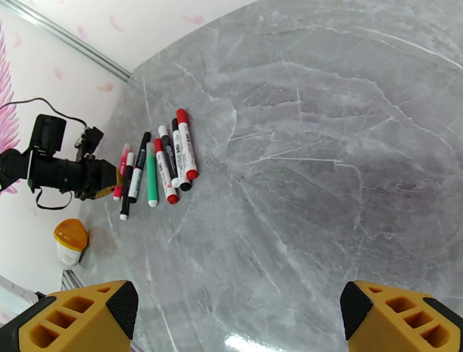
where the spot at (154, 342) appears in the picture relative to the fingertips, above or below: below
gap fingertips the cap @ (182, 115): 357 millimetres
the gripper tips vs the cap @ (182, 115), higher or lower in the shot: lower
